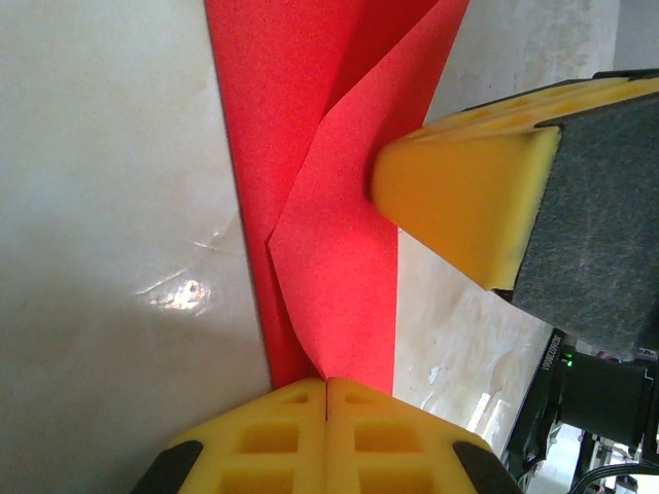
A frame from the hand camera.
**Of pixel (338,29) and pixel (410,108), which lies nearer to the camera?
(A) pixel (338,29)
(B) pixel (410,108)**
(A) pixel (338,29)

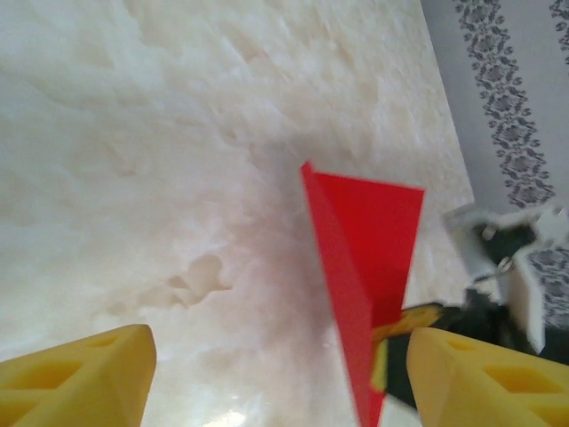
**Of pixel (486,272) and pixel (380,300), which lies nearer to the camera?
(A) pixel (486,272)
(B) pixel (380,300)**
(A) pixel (486,272)

